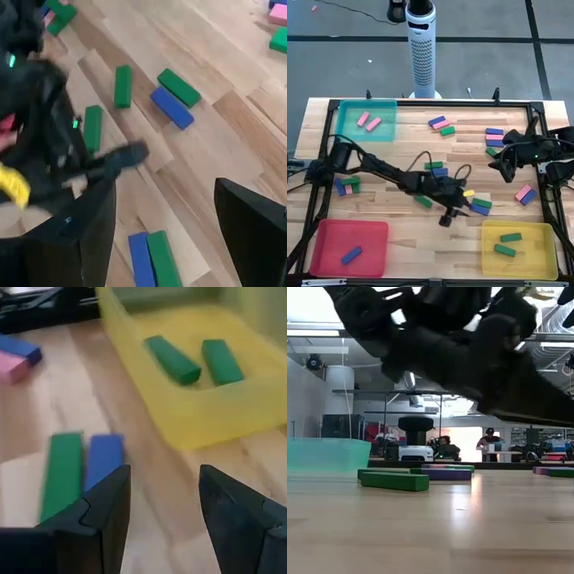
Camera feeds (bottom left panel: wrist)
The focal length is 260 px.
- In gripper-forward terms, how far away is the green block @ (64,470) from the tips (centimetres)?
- The green block @ (64,470) is 5.7 cm ahead.
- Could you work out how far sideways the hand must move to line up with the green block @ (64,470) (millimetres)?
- I'd say 64 mm left.
